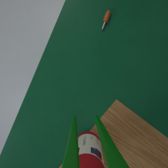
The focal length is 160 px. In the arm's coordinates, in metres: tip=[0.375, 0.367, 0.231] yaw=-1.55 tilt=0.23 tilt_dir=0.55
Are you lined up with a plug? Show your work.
Plug: pixel (106, 18)
Going straight down, the gripper lands at: (88, 83)
Gap right in the image: about 0.039 m
Gap up in the image: about 0.145 m
Image right, in the arm's axes = (cos(yaw), sin(yaw)) = (cos(-1.55), sin(-1.55)) = (0.021, -1.000)
Image up, in the arm's axes = (-sin(yaw), cos(yaw)) = (1.000, 0.021)
Move = gap right * image right + gap up * image up = 0.039 * (0.021, -1.000) + 0.145 * (1.000, 0.021) = (0.146, -0.036) m
New position = tip + move = (0.375, 0.367) + (0.146, -0.036) = (0.521, 0.331) m
Length of the move = sqrt(0.146^2 + (-0.036)^2) = 0.150 m
Lined up (within 0.02 m)? 0.150 >= 0.02, so no
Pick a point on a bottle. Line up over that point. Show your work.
Bottle: pixel (90, 150)
Going straight down, the gripper lands at: (88, 83)
Gap right in the image: about 0.003 m
Gap up in the image: about -0.119 m
Image right, in the arm's axes = (cos(yaw), sin(yaw)) = (cos(-1.55), sin(-1.55)) = (0.021, -1.000)
Image up, in the arm's axes = (-sin(yaw), cos(yaw)) = (1.000, 0.021)
Move = gap right * image right + gap up * image up = 0.003 * (0.021, -1.000) + (-0.119) * (1.000, 0.021) = (-0.119, -0.005) m
New position = tip + move = (0.375, 0.367) + (-0.119, -0.005) = (0.256, 0.362) m
Length of the move = sqrt((-0.119)^2 + (-0.005)^2) = 0.119 m
Lined up to begin with (within 0.02 m)? 0.119 >= 0.02, so no
